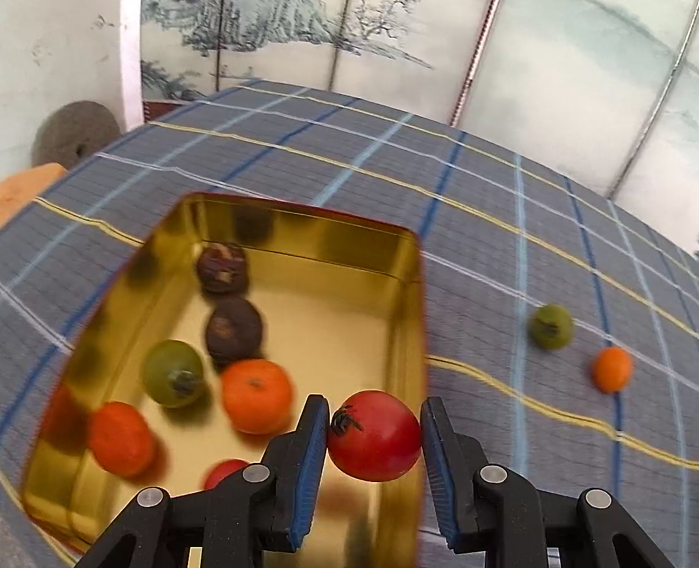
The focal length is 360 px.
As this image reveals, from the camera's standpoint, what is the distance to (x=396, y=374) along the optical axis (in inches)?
8.35

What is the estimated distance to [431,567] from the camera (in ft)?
0.443

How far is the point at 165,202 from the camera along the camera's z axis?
12.08 inches

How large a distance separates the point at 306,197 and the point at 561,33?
0.804 metres

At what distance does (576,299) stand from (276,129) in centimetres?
42.3

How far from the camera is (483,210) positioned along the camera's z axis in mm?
385

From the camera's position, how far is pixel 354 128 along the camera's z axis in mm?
493

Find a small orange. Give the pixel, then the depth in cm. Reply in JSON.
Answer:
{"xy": [611, 368], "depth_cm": 21.8}

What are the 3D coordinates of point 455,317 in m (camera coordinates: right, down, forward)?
(0.079, 0.025, 0.259)

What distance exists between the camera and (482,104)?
808 mm

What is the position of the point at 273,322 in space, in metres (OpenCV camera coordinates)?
(-0.050, 0.025, 0.230)

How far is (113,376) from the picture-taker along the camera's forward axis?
17.7cm

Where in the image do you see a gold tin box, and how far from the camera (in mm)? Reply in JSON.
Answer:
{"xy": [307, 236], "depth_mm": 257}

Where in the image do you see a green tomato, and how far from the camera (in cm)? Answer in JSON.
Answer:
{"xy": [174, 373], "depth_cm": 16.2}

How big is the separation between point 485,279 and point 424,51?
0.835 m

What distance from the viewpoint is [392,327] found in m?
0.241

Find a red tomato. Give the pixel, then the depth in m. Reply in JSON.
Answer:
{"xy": [374, 435], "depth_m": 0.106}

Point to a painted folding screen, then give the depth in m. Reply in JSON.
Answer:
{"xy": [545, 36], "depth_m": 0.619}

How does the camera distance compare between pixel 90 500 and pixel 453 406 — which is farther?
pixel 453 406

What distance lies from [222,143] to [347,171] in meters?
0.164

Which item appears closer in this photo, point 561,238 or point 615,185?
point 561,238

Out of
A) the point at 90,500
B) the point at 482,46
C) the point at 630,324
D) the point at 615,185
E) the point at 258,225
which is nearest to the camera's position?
the point at 90,500

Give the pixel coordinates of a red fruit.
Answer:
[224,471]
